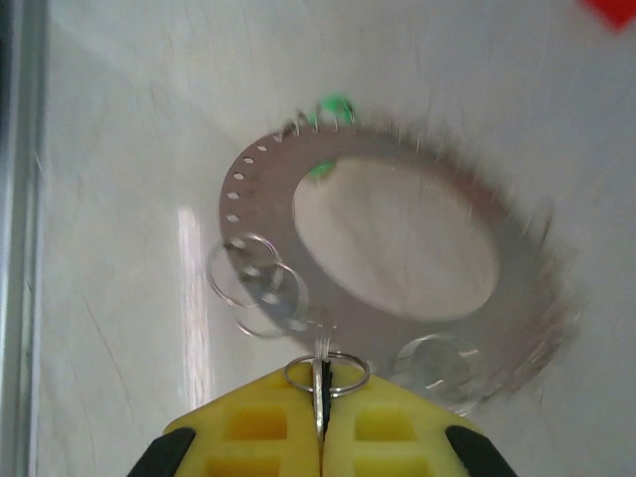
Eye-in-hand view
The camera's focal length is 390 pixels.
[INFO] point (618,158) depth (from camera): 8 inches
[INFO] distance from point (618,158) to point (360,420): 8 inches
[INFO] closest to lens, point (76,42) or point (496,112): point (496,112)
[INFO] point (285,318) / point (496,112) distance: 6 inches
[INFO] d(point (280,187), point (76,42)): 7 inches
[INFO] depth of point (360,420): 3 inches
[INFO] point (285,318) depth value: 8 inches
